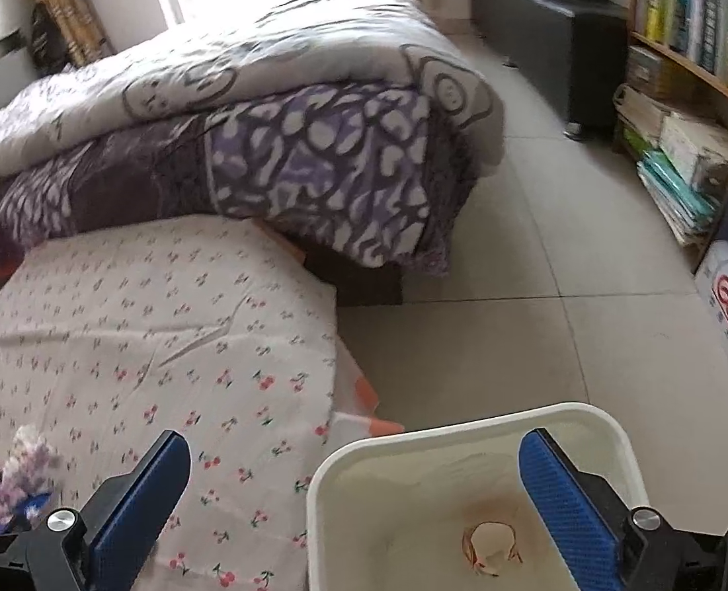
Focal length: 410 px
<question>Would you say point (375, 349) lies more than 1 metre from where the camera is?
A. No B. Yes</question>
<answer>A. No</answer>
